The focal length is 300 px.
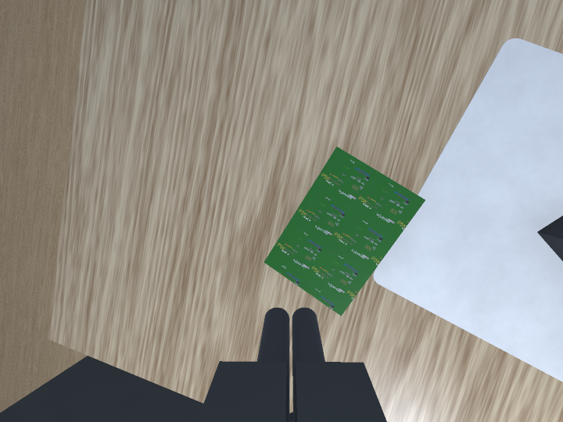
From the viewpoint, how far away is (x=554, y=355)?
1.234ft

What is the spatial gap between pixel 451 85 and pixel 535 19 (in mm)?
108

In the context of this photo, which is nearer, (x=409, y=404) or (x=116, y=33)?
(x=409, y=404)

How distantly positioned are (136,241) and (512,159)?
0.552 metres

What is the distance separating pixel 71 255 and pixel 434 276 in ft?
1.944

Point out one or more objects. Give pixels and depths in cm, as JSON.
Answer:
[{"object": "book", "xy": [342, 230], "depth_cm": 40.2}]

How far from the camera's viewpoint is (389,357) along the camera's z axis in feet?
1.391

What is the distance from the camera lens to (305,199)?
1.346 ft

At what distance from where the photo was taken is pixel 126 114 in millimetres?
484

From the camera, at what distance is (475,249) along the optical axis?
1.264 feet

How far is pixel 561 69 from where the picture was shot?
1.139 feet

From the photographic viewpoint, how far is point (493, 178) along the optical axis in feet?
1.225

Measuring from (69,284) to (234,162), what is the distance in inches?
15.16

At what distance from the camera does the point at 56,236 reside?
1647mm

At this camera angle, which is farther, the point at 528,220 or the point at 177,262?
the point at 177,262

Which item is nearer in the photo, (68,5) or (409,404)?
(409,404)

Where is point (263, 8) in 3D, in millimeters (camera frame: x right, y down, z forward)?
(-24, -281, 419)

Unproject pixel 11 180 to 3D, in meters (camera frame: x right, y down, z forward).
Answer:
(-1.510, -0.168, 1.684)
